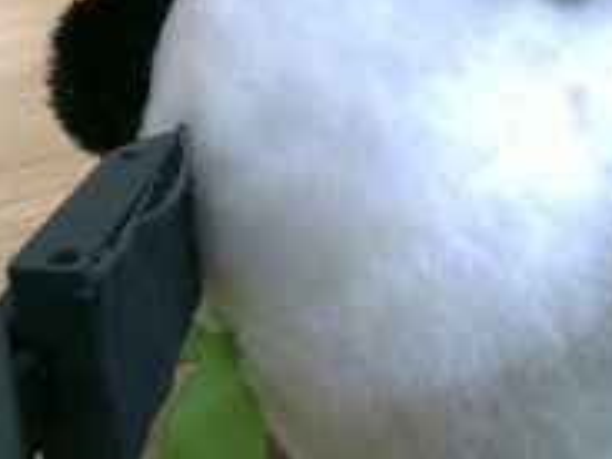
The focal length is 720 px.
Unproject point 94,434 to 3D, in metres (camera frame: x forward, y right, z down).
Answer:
(0.076, -0.021, 0.021)

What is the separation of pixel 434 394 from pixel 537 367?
0.015m

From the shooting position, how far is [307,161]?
0.111 m

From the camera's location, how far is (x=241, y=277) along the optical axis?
101 millimetres

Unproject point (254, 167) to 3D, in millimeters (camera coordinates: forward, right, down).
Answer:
(101, -7, -9)

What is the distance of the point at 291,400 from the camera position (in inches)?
4.43

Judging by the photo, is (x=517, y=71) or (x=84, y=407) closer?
(x=84, y=407)

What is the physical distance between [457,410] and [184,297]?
0.042m

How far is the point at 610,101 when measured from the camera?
104 millimetres

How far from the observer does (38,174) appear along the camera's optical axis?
16.9 cm

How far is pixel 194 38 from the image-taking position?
0.346ft

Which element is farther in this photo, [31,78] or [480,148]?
[31,78]

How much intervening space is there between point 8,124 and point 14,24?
34 mm

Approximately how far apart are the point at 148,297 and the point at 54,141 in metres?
0.105

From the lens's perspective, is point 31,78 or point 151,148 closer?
point 151,148

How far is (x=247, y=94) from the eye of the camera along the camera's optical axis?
108 mm

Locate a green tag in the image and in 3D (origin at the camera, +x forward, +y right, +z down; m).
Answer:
(214, 457), at (0.144, -0.017, 0.043)

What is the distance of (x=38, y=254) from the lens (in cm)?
7.3
